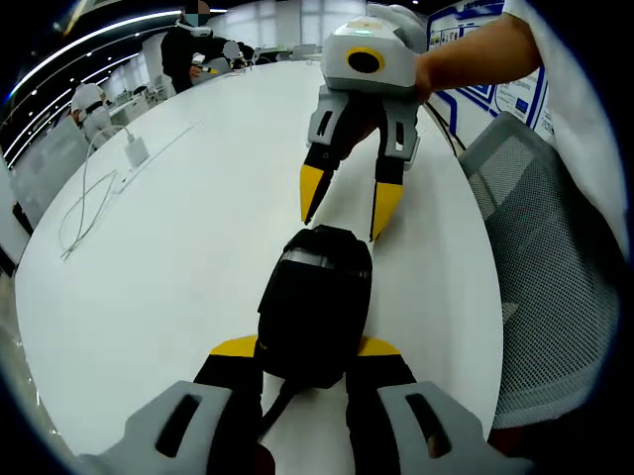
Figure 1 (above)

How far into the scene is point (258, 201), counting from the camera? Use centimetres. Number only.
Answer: 22.9
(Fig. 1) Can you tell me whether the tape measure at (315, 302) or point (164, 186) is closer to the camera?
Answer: tape measure at (315, 302)
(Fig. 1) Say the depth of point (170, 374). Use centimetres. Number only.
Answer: 11.7
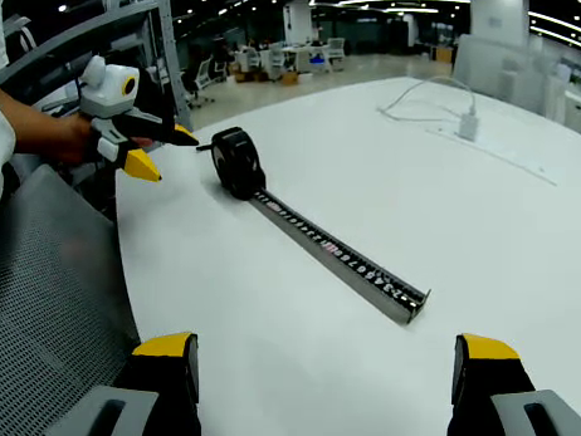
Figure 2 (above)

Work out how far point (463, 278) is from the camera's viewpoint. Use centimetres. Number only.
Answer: 20.0
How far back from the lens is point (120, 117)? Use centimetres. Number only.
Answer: 29.6
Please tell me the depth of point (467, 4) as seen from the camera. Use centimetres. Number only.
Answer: 305.5
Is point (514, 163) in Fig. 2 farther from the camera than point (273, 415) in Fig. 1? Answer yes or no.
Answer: yes
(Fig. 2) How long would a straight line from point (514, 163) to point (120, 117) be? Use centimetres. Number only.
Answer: 62.9
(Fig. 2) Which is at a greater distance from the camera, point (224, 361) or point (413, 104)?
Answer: point (413, 104)
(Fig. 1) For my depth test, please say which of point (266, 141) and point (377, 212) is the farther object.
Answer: point (266, 141)
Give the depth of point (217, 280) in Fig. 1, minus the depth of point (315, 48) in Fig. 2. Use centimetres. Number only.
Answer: -380.2
